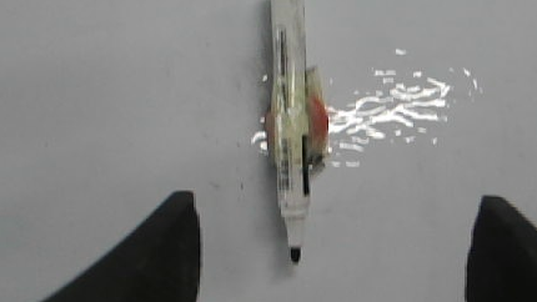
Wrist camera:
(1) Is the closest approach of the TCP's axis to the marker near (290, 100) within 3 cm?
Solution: No
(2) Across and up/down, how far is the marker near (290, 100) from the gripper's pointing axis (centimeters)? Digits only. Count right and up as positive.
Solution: (-2, -4)
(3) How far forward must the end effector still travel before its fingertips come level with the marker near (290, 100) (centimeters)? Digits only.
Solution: 15
